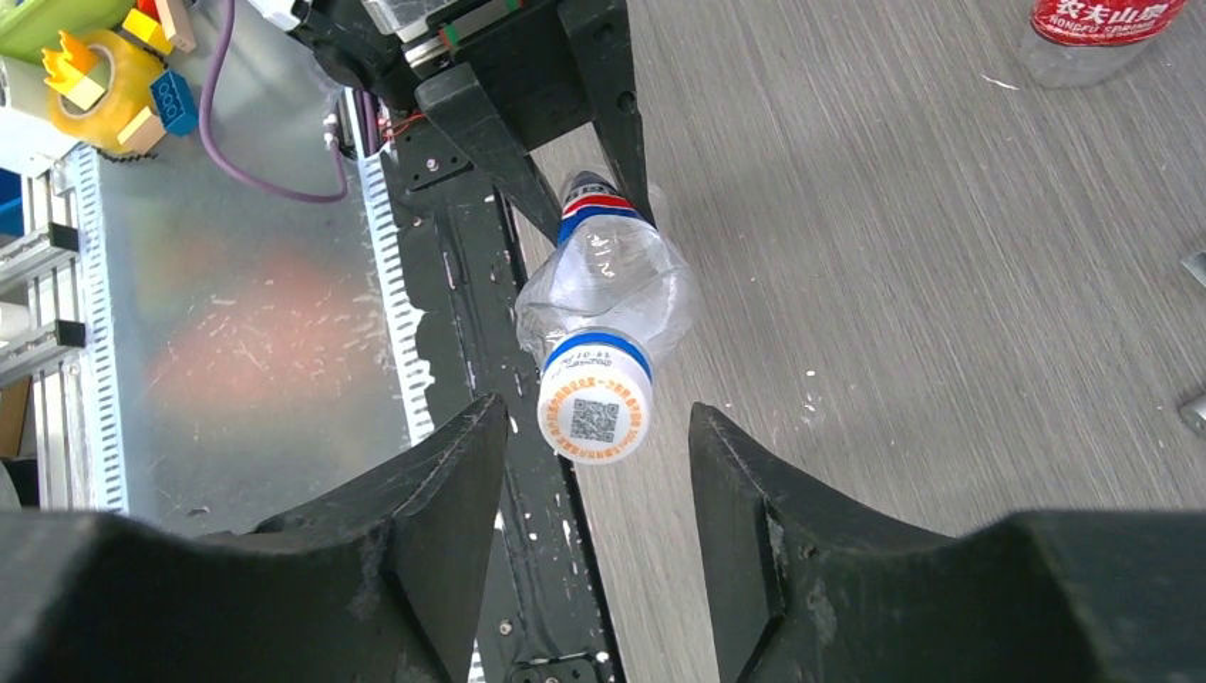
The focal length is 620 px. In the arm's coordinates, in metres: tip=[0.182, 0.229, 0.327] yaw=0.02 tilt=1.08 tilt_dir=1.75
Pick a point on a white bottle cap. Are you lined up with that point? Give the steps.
White bottle cap: at (596, 384)
Spot straight below the gripper: (599, 414)
Offset right in the picture: about 0.000 m
Offset up in the picture: about 0.007 m
Picture right, in the arm's axes = (cos(yaw), sin(yaw)) = (cos(0.02), sin(0.02)) = (1.000, 0.020)
Picture up, in the arm's axes = (-sin(yaw), cos(yaw)) = (-0.020, 1.000)
Move = offset right * picture right + offset up * picture up = 0.000 * (1.000, 0.020) + 0.007 * (-0.020, 1.000) = (0.000, 0.007) m
Target = tip + move = (0.182, 0.229) + (0.000, 0.007) = (0.182, 0.236) m
Length of the move = sqrt(0.000^2 + 0.007^2) = 0.007 m
Lined up (within 0.02 m)? 0.007 < 0.02, so yes
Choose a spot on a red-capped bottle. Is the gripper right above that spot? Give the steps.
Red-capped bottle: at (1087, 36)
Spot straight below the gripper: (599, 414)
Offset right in the picture: about 0.226 m
Offset up in the picture: about 0.234 m
Picture right, in the arm's axes = (cos(yaw), sin(yaw)) = (cos(0.02), sin(0.02)) = (1.000, 0.020)
Picture up, in the arm's axes = (-sin(yaw), cos(yaw)) = (-0.020, 1.000)
Move = offset right * picture right + offset up * picture up = 0.226 * (1.000, 0.020) + 0.234 * (-0.020, 1.000) = (0.221, 0.239) m
Target = tip + move = (0.182, 0.229) + (0.221, 0.239) = (0.403, 0.468) m
Length of the move = sqrt(0.221^2 + 0.239^2) = 0.326 m
Lined up (within 0.02 m)? 0.326 >= 0.02, so no
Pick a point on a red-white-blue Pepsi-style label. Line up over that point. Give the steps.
Red-white-blue Pepsi-style label: at (592, 198)
Spot straight below the gripper: (599, 414)
Offset right in the picture: about -0.027 m
Offset up in the picture: about 0.092 m
Picture right, in the arm's axes = (cos(yaw), sin(yaw)) = (cos(0.02), sin(0.02)) = (1.000, 0.020)
Picture up, in the arm's axes = (-sin(yaw), cos(yaw)) = (-0.020, 1.000)
Move = offset right * picture right + offset up * picture up = -0.027 * (1.000, 0.020) + 0.092 * (-0.020, 1.000) = (-0.029, 0.091) m
Target = tip + move = (0.182, 0.229) + (-0.029, 0.091) = (0.153, 0.320) m
Length of the move = sqrt((-0.029)^2 + 0.091^2) = 0.096 m
Lined up before moving (within 0.02 m)? 0.096 >= 0.02, so no
